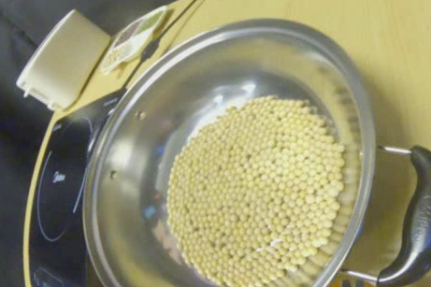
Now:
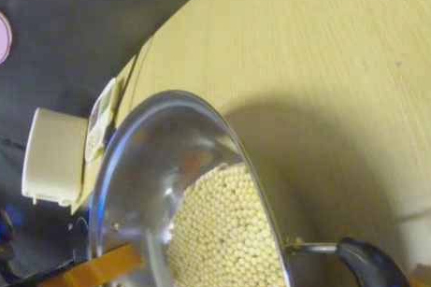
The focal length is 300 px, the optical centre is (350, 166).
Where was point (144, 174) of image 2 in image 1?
[203, 76]
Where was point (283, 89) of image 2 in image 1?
[365, 53]
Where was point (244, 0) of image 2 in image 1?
out of view
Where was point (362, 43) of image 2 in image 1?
out of view
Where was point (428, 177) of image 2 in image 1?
out of view
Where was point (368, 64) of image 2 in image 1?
out of view
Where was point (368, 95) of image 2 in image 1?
out of view
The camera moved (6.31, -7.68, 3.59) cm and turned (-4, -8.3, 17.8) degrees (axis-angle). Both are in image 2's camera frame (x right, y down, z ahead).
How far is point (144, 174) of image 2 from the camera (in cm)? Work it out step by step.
Match in image 1: (203, 76)
Lens distortion: too large to triangulate
Depth ≈ 24.0 cm
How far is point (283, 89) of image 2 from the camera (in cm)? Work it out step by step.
Match in image 1: (365, 53)
Lens distortion: too large to triangulate
Depth ≈ 22.2 cm
